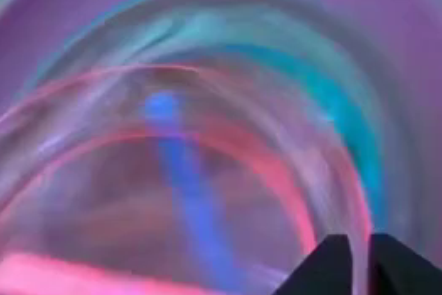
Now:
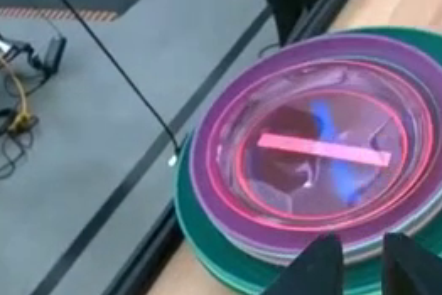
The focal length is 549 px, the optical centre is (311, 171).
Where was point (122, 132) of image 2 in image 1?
out of view
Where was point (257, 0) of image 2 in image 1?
out of view
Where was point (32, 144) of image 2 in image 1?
out of view
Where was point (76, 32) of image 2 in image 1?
out of view
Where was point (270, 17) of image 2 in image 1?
out of view
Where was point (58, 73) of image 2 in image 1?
out of view
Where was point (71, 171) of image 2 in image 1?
out of view
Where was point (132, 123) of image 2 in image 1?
out of view
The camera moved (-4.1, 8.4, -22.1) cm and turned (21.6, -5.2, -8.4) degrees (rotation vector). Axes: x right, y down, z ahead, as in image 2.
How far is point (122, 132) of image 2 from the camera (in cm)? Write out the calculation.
Same point in image 1: out of view, so can't triangulate
Estimated depth ≈ 217.8 cm
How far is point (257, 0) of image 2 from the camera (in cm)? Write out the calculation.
Same point in image 1: out of view, so can't triangulate
Estimated depth ≈ 257.0 cm
